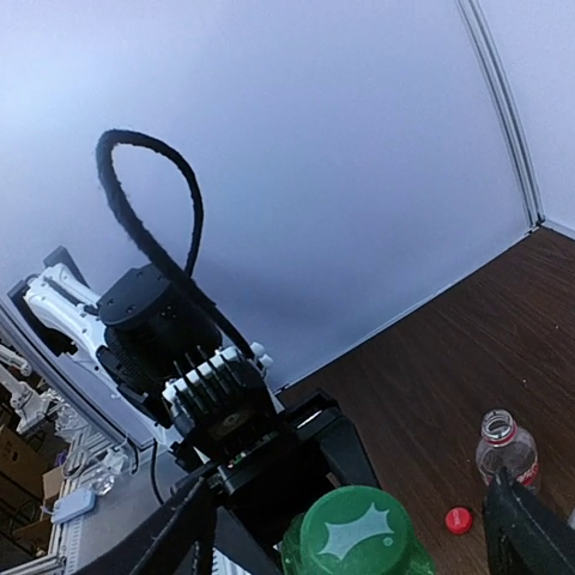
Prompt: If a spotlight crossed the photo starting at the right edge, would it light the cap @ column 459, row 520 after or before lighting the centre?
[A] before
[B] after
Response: A

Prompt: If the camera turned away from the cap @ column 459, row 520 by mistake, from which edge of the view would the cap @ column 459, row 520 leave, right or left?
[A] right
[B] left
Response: A

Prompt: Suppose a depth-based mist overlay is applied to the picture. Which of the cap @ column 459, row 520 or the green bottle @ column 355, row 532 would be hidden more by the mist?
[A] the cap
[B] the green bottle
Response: A

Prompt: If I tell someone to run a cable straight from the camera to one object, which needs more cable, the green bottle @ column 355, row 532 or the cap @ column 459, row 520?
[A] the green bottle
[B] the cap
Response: B

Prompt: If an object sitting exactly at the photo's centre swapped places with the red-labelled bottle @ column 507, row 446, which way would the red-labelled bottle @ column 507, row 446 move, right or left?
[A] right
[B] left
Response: B

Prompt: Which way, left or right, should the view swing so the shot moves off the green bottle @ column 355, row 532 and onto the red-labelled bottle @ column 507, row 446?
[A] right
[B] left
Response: A

